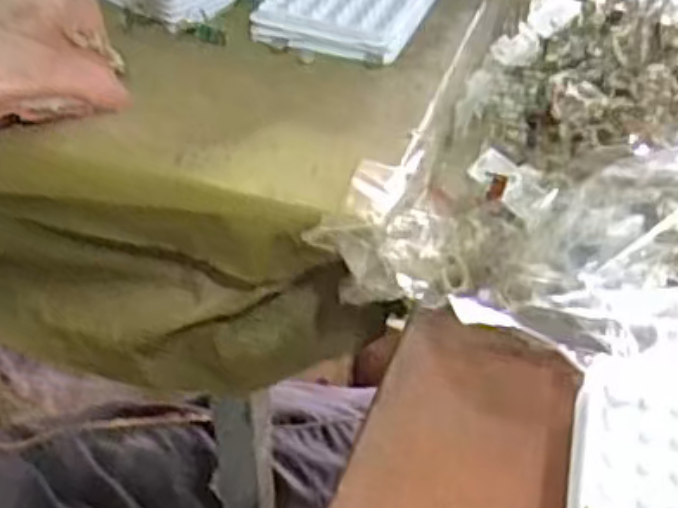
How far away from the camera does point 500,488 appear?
0.405m

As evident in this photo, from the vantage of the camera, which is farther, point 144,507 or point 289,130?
point 144,507

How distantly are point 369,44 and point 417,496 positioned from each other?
29.4cm

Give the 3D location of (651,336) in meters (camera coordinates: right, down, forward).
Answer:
(0.131, 0.035, 0.427)

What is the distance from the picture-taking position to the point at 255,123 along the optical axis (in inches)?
21.12

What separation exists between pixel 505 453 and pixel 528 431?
16 millimetres

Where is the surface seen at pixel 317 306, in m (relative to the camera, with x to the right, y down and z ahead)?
(-0.013, 0.030, 0.557)

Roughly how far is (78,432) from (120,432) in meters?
0.036

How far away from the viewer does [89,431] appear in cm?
83.6

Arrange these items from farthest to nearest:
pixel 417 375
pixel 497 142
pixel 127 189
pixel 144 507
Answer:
1. pixel 144 507
2. pixel 497 142
3. pixel 127 189
4. pixel 417 375

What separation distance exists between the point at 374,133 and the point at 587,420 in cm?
20.5

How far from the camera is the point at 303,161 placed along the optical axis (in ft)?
1.669

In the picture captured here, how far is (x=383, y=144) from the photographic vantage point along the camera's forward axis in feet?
1.721

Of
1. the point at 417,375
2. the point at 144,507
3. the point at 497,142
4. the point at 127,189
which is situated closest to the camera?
the point at 417,375

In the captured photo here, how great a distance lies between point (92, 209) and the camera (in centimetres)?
51.3

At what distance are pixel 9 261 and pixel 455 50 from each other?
30.3cm

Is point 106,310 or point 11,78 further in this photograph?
point 106,310

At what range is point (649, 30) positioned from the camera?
0.559 m

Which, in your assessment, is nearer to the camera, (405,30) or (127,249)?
(127,249)

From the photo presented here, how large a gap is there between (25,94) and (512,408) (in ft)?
0.968

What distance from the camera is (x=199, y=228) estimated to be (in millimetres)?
501

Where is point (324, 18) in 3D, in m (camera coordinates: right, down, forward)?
(-0.010, -0.146, 0.604)

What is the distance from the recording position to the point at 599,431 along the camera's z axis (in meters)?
0.392
